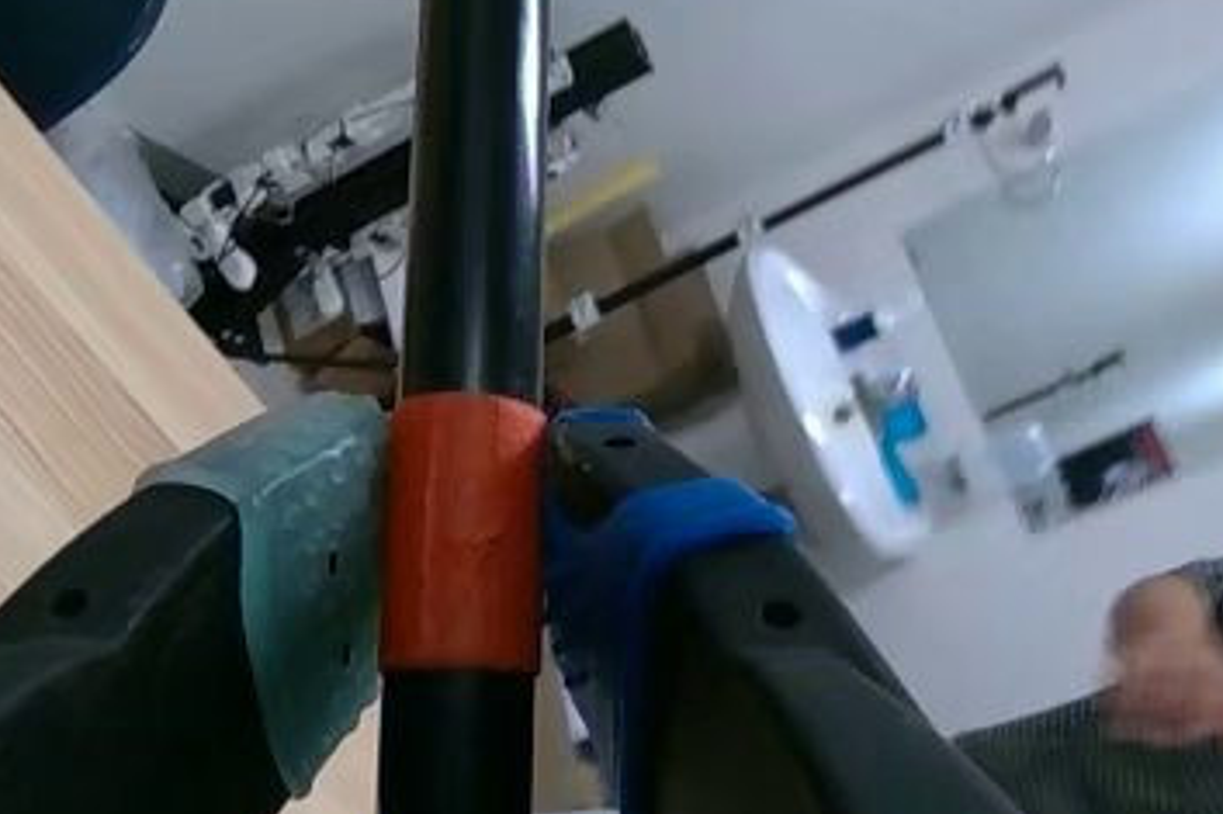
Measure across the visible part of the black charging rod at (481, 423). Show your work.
Real size: about 1.3 cm
Edge pixels: (389, 420), (541, 425)
Size in the image = sqrt((541 - 389)^2 + (425 - 420)^2) = 152 px
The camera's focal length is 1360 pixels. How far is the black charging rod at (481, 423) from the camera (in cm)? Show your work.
Distance from the camera = focal length * real size / size in the image = 1360 * 1.3 / 152 = 11.6 cm
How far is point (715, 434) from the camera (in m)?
2.37
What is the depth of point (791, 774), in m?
0.07
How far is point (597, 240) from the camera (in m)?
2.48
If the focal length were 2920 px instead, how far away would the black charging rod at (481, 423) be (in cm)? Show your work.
Distance from the camera = focal length * real size / size in the image = 2920 * 1.3 / 152 = 25.0 cm
